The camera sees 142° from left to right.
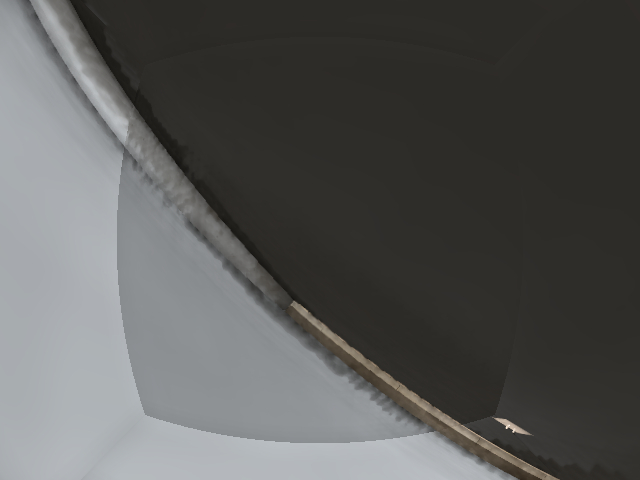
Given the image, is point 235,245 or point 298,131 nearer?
point 298,131

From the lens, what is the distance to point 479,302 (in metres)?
0.135

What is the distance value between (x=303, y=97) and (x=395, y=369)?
0.877 meters

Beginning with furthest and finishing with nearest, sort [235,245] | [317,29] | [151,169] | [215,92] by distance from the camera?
[235,245], [151,169], [215,92], [317,29]

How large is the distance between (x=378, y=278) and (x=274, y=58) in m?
0.194

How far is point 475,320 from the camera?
0.154 metres

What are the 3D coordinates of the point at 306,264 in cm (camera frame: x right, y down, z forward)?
(-2.2, 4.0, 42.4)

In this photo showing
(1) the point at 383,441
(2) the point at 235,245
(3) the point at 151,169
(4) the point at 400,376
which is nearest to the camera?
(1) the point at 383,441

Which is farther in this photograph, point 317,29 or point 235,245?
point 235,245

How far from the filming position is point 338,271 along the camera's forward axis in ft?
1.030

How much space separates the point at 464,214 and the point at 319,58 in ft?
0.289

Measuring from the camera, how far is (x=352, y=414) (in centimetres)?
13.3

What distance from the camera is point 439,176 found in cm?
9.4

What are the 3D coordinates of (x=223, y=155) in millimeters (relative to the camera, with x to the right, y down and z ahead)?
(-117, -102, 287)

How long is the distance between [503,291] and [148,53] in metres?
0.386

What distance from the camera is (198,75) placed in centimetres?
16.5

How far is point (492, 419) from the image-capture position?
0.371 metres

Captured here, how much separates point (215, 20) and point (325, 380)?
0.263m

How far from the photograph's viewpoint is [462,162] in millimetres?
80

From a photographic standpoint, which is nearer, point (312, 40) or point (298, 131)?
point (312, 40)

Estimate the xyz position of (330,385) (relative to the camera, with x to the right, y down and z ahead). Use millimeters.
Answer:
(8, 117, 185)

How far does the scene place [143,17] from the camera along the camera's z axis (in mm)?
134

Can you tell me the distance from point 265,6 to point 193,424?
135 millimetres
